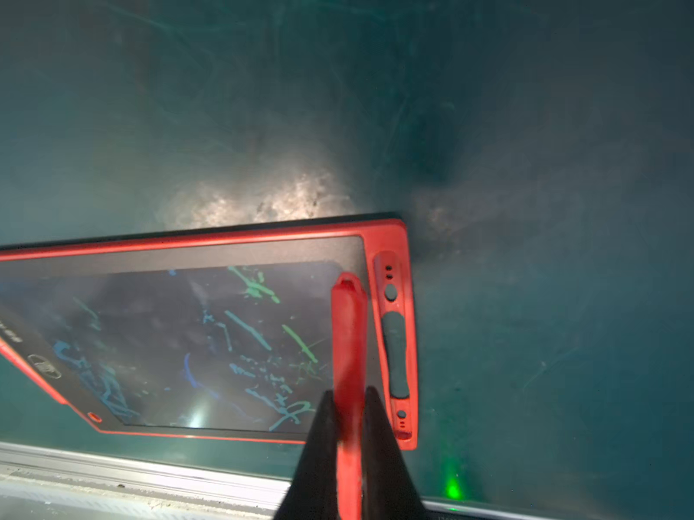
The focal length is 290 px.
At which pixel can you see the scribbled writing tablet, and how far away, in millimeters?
(152, 259), 122 millimeters

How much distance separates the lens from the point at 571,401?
0.144m

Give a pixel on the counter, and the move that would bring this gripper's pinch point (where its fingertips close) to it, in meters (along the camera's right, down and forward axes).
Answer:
[557,180], offset (0.064, -0.068, -0.010)

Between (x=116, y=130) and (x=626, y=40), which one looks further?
(x=116, y=130)

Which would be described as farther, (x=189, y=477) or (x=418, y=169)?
(x=189, y=477)

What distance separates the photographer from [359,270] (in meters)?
0.113

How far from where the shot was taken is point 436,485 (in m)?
0.211

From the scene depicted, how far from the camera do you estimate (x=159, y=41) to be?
7.8cm

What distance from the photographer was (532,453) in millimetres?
174

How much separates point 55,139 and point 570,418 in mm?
247

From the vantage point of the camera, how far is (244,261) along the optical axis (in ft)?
0.383

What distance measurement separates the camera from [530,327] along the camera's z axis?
0.396ft

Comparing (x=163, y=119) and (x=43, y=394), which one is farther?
(x=43, y=394)

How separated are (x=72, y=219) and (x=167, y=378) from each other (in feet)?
0.317

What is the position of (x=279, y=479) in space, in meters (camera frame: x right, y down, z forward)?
(-0.052, 0.157, 0.234)

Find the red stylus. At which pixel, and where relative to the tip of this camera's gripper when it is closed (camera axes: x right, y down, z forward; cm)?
[348, 333], offset (0.1, -2.7, -1.5)

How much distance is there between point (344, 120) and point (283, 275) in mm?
61

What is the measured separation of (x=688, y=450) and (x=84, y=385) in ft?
1.112

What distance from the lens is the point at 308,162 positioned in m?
0.093

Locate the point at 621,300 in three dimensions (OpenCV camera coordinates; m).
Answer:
(0.101, 0.014, 0.109)
